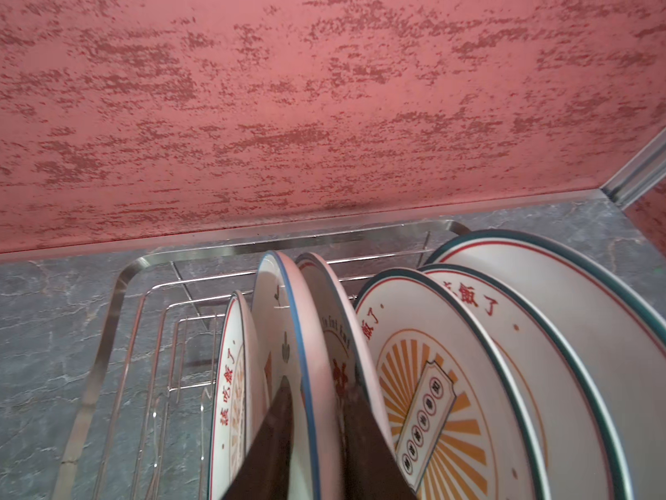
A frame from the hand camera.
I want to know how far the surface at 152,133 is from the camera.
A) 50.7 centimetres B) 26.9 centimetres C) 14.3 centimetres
B)
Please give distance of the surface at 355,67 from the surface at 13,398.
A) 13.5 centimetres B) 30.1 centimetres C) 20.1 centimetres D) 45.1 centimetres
D)
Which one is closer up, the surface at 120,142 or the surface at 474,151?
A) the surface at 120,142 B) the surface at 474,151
A)
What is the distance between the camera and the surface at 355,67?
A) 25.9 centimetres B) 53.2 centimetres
A)
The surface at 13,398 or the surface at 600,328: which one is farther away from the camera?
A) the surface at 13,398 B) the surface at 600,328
A)
